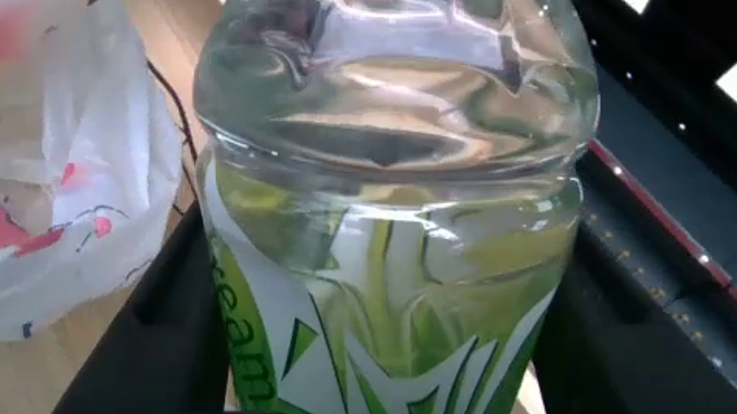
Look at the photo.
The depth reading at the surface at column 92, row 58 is 29.0 cm.
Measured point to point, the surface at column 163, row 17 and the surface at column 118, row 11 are 37.9 cm apart.
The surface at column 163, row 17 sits 63.8 cm from the camera.
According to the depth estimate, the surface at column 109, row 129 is 29.3 cm from the camera.
